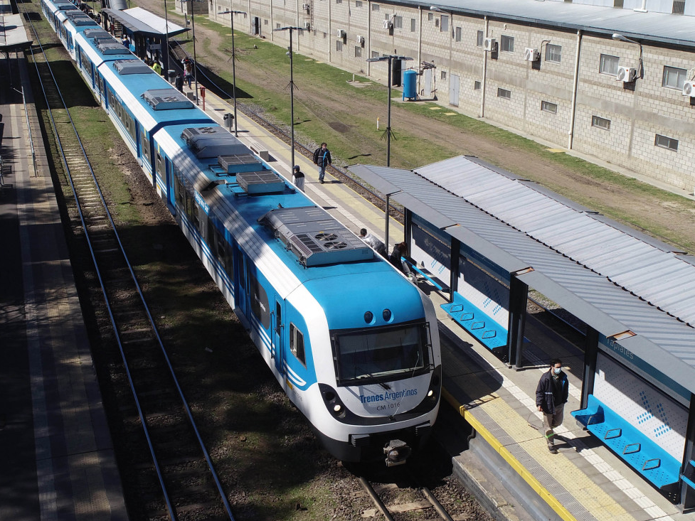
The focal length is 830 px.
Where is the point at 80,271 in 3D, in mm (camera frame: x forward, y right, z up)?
(23933, -7643, -328)

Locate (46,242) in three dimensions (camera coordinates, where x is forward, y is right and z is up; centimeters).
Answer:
(2559, -921, 54)

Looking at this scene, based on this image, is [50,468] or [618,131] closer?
[50,468]

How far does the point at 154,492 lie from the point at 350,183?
19.9m

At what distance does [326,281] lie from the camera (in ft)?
47.0

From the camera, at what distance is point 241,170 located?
68.5 ft

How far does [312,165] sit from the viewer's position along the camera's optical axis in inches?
1392

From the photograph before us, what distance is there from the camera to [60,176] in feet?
110

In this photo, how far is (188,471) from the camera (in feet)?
48.2

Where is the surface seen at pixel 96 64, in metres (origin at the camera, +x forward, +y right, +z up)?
(41.83, -12.55, 9.80)

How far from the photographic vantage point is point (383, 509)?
1352 centimetres

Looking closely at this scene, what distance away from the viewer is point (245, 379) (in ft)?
58.4

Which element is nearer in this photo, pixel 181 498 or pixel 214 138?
pixel 181 498

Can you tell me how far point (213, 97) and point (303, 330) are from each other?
3810cm

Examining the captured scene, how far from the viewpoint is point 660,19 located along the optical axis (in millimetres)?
34771

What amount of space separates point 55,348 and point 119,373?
70.5 inches

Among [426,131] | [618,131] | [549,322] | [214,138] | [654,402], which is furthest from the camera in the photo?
[426,131]

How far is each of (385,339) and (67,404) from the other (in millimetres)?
6900

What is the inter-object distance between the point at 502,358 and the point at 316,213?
16.8ft

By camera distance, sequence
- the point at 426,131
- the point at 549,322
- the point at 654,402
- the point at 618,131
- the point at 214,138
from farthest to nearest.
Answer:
the point at 426,131
the point at 618,131
the point at 214,138
the point at 549,322
the point at 654,402

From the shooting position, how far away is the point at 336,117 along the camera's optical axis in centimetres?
4442

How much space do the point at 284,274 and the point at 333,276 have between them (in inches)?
45.7
